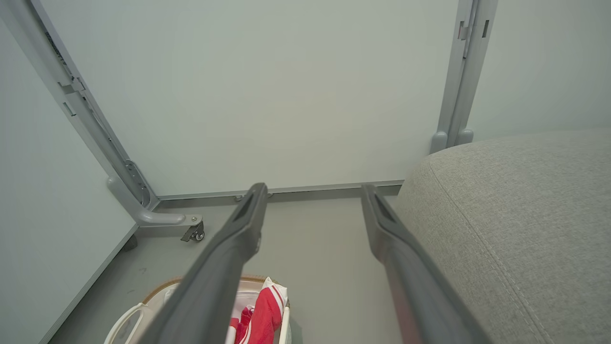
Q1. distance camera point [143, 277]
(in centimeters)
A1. 67.1

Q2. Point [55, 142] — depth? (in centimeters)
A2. 52.4

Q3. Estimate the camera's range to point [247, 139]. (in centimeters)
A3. 69.9

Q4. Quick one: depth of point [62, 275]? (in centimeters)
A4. 51.8

